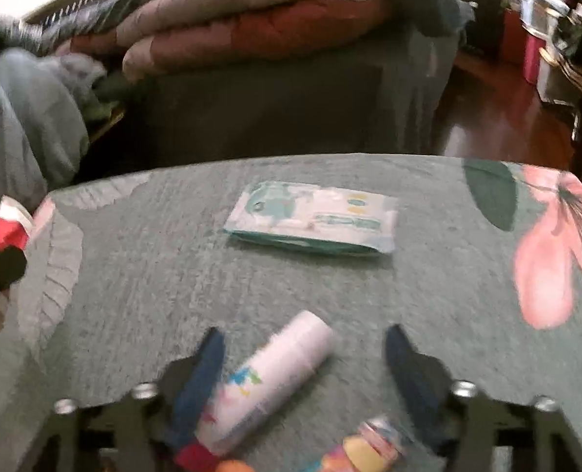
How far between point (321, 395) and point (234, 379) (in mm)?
39

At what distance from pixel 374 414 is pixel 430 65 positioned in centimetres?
43.7

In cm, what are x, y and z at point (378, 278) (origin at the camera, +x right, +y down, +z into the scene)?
(4.5, 2.2, 14.8)

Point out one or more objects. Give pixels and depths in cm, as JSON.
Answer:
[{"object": "white bottle", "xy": [276, 380], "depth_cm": 10.5}, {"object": "wipes pack", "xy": [313, 218], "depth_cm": 16.3}]

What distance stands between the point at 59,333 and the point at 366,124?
1.399 ft

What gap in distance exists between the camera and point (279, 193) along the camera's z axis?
18.0 centimetres

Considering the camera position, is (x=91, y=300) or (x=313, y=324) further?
(x=91, y=300)

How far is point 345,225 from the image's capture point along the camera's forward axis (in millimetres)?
157

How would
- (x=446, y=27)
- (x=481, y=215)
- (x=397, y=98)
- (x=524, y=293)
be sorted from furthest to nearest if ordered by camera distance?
(x=397, y=98) > (x=446, y=27) > (x=481, y=215) > (x=524, y=293)

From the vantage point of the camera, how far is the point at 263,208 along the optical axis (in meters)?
0.176

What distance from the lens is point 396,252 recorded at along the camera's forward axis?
15.6 cm

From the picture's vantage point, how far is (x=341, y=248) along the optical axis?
0.503ft

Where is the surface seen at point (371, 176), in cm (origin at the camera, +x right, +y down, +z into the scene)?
(5.5, -4.1, 19.8)

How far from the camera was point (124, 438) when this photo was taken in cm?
5.2

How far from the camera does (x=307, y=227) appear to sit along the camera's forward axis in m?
0.161

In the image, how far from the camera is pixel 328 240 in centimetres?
15.4

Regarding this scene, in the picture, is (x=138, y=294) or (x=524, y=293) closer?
(x=524, y=293)

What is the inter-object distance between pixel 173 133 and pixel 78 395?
607mm
